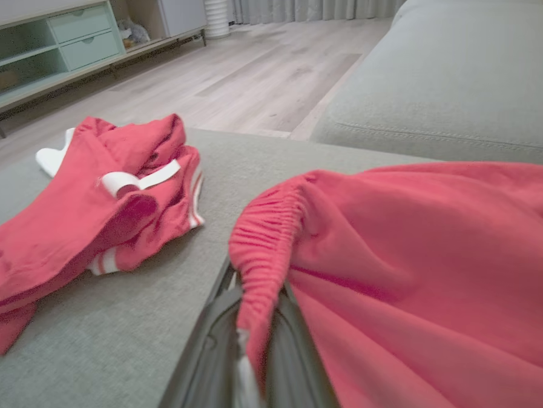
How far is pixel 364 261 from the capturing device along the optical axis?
12.2 cm

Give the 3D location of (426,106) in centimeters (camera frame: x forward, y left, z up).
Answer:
(44.9, -21.8, 13.7)

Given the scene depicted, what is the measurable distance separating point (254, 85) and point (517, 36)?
129.8 centimetres

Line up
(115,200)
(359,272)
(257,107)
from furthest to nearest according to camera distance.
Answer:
(257,107) → (115,200) → (359,272)

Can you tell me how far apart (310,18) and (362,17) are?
1.707 feet

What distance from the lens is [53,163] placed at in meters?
0.329

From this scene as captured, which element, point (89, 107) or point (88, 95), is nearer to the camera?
point (89, 107)

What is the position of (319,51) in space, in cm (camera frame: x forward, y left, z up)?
(222.7, -33.7, 107.3)

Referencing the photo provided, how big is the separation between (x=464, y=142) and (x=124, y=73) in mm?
2508

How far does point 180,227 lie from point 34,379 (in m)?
0.117

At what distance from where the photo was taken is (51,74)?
1773 mm

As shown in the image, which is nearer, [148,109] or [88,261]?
[88,261]

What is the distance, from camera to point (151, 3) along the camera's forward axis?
224.2 cm

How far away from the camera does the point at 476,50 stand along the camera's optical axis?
581 mm

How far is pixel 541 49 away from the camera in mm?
561

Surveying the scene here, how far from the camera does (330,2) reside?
10.283 ft

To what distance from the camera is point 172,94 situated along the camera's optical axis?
177.3 centimetres

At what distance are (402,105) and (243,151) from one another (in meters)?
0.268

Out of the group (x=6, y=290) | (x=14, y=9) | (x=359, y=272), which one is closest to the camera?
(x=359, y=272)

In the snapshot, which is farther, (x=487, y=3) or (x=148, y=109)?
(x=148, y=109)

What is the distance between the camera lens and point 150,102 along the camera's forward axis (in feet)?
5.599

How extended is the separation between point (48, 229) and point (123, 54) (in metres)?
2.251

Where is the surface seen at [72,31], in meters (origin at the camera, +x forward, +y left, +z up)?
(1.709, 1.156, 1.006)
